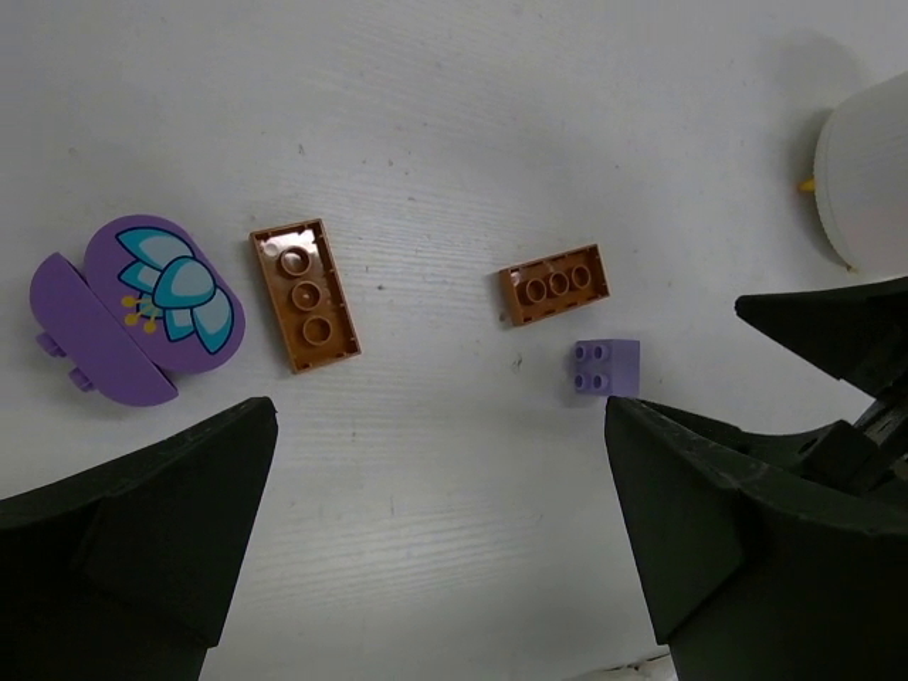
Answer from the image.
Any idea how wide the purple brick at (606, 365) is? 3.5 cm
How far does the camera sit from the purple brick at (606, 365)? 30.2 cm
